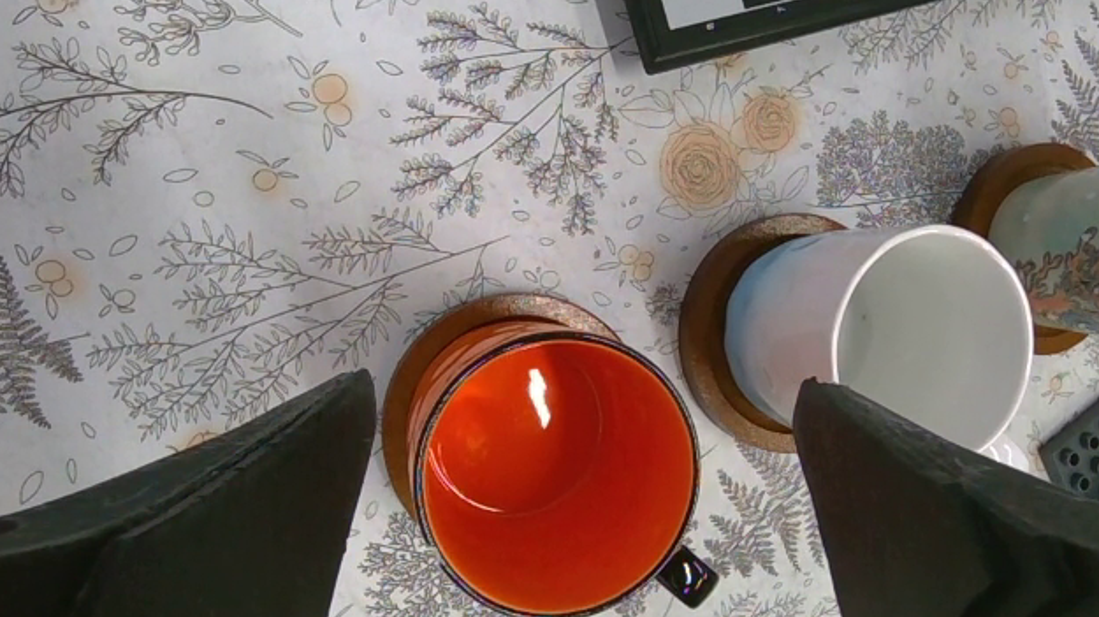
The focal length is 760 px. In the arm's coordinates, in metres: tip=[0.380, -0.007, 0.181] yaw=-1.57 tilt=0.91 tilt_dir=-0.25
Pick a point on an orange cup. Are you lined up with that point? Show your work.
Orange cup: pixel (549, 426)
Where the gripper would land if it went straight down: (468, 352)
Error right in the picture: about 0.031 m
Error up in the picture: about -0.030 m
Picture right, in the arm's axes = (cos(yaw), sin(yaw)) = (cos(-1.57), sin(-1.57)) = (0.001, -1.000)
Picture up, in the arm's axes = (-sin(yaw), cos(yaw)) = (1.000, 0.001)
Move = error right * picture right + error up * picture up = 0.031 * (0.001, -1.000) + (-0.030) * (1.000, 0.001) = (-0.030, -0.031) m
New position = tip + move = (0.380, -0.007) + (-0.030, -0.031) = (0.350, -0.038) m
Length of the move = sqrt((-0.030)^2 + (-0.031)^2) = 0.043 m
Lined up (within 0.02 m)? 0.043 >= 0.02, so no
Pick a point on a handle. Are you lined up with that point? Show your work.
Handle: pixel (684, 575)
Where the gripper would land if it went straight down: (468, 352)
Error right in the picture: about 0.062 m
Error up in the picture: about -0.072 m
Picture right, in the arm's axes = (cos(yaw), sin(yaw)) = (cos(-1.57), sin(-1.57)) = (0.001, -1.000)
Picture up, in the arm's axes = (-sin(yaw), cos(yaw)) = (1.000, 0.001)
Move = error right * picture right + error up * picture up = 0.062 * (0.001, -1.000) + (-0.072) * (1.000, 0.001) = (-0.072, -0.062) m
New position = tip + move = (0.380, -0.007) + (-0.072, -0.062) = (0.308, -0.069) m
Length of the move = sqrt((-0.072)^2 + (-0.062)^2) = 0.095 m
Lined up (within 0.02 m)? 0.095 >= 0.02, so no
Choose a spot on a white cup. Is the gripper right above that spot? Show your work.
White cup: pixel (881, 312)
Where the gripper would land if it went straight down: (468, 352)
Error right in the picture: about 0.182 m
Error up in the picture: about 0.016 m
Picture right, in the arm's axes = (cos(yaw), sin(yaw)) = (cos(-1.57), sin(-1.57)) = (0.001, -1.000)
Picture up, in the arm's axes = (-sin(yaw), cos(yaw)) = (1.000, 0.001)
Move = error right * picture right + error up * picture up = 0.182 * (0.001, -1.000) + 0.016 * (1.000, 0.001) = (0.016, -0.182) m
New position = tip + move = (0.380, -0.007) + (0.016, -0.182) = (0.396, -0.189) m
Length of the move = sqrt(0.016^2 + (-0.182)^2) = 0.183 m
Lined up (within 0.02 m)? 0.183 >= 0.02, so no
